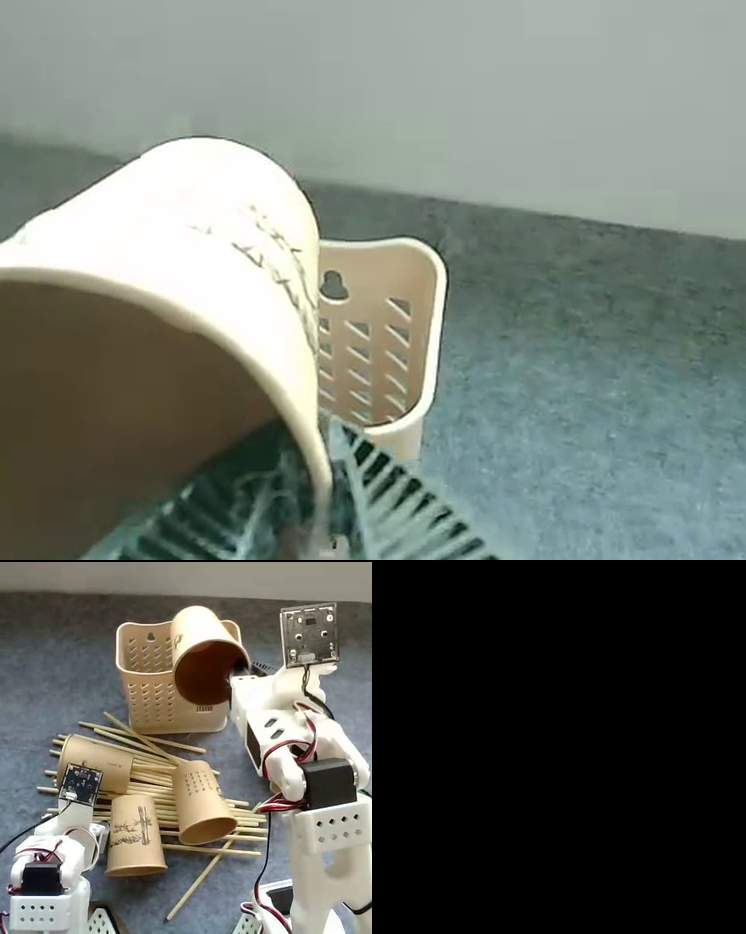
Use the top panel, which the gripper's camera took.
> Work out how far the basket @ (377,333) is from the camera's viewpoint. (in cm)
I'd estimate 28.0cm.
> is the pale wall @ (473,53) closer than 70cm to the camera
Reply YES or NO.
YES
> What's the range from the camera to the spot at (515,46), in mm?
403mm from the camera.
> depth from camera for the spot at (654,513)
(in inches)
Close to 13.5in.
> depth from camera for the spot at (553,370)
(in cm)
Close to 40.0cm.
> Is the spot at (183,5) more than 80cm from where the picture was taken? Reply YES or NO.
NO
